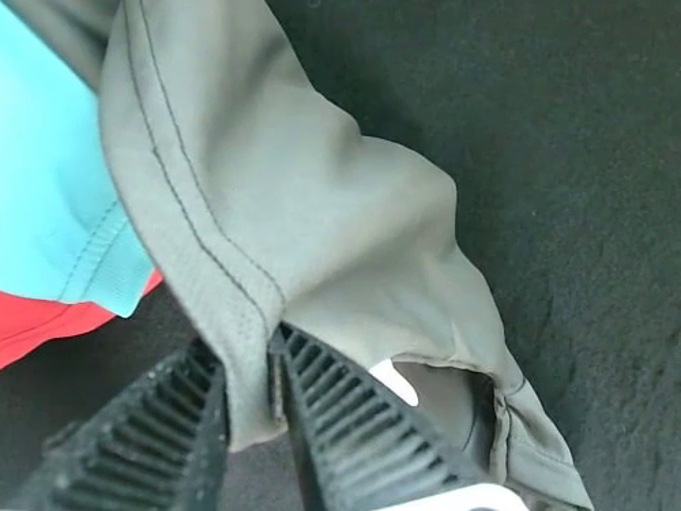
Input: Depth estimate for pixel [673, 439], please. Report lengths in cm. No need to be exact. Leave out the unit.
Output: 29
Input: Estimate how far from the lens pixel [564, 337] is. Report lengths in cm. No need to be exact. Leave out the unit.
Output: 30
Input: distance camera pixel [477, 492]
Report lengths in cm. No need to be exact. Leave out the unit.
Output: 8
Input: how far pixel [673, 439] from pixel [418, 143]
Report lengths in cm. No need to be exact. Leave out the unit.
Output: 18
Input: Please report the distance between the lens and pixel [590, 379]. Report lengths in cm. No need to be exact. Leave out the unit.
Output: 29
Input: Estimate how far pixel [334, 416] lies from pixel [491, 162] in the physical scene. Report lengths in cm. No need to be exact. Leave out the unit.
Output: 23
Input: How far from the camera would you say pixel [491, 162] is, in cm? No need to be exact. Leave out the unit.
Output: 31
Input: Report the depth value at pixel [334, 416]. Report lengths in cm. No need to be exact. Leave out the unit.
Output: 10
